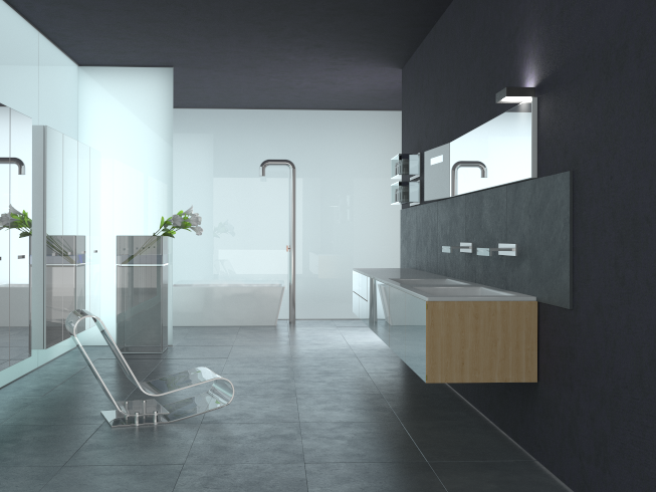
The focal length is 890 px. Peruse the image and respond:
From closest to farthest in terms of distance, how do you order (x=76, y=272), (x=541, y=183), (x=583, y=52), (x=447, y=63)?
(x=583, y=52)
(x=541, y=183)
(x=447, y=63)
(x=76, y=272)

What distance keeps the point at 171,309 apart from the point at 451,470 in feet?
23.2

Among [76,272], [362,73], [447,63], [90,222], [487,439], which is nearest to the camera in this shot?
[487,439]

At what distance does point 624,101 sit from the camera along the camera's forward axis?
4.39m

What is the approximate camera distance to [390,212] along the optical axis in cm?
1609

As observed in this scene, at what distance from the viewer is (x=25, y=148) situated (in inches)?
317

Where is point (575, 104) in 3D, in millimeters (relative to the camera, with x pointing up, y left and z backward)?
(812, -1421, -5111)

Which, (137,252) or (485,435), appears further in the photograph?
(137,252)

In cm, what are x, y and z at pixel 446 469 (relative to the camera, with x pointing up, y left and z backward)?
(-142, -75, -567)

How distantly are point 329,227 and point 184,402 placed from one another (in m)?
8.68

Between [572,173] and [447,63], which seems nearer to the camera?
[572,173]

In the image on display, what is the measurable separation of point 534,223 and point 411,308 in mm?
1114

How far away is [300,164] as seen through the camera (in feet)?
52.5

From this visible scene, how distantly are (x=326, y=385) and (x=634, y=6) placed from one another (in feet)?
18.0

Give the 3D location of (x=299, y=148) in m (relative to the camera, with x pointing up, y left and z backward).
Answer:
(1.76, 0.50, -15.97)

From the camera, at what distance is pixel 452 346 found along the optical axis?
19.0 ft

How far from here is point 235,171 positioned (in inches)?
627

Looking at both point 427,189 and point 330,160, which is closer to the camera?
point 427,189

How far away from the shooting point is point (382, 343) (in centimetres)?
1236

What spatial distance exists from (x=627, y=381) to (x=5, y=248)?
17.2 ft

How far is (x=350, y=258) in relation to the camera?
1606cm

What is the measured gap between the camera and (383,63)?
1182cm

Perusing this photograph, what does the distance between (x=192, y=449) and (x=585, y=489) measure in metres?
2.67
